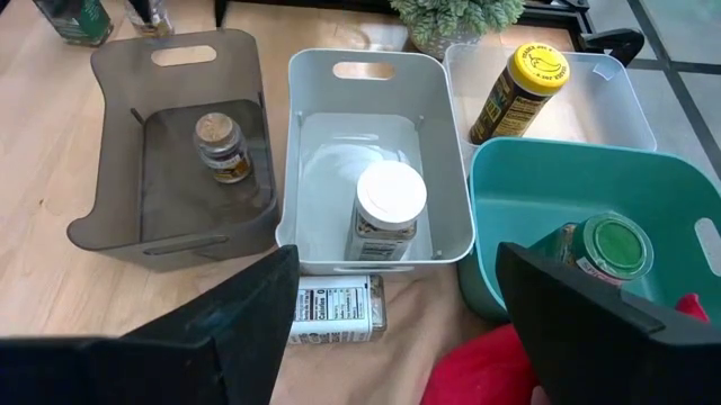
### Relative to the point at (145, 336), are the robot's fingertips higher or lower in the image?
higher

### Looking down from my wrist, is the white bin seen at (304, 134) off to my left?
yes

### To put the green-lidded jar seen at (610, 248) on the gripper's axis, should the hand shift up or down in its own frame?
down

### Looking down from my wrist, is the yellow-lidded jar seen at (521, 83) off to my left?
no

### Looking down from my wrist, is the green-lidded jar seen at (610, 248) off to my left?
no

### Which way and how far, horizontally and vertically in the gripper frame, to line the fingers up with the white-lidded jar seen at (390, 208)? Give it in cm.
0.8 centimeters right, 2.8 centimeters down

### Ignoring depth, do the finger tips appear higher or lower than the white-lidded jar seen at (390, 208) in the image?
lower

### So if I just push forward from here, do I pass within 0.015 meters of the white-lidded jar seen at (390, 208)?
no

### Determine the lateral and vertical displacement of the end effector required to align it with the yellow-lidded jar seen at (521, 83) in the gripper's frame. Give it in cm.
12.3 centimeters right, 4.2 centimeters up

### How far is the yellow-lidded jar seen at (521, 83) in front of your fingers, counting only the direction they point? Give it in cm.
22.3 centimeters

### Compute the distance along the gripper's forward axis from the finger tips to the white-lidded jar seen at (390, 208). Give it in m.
0.117 meters

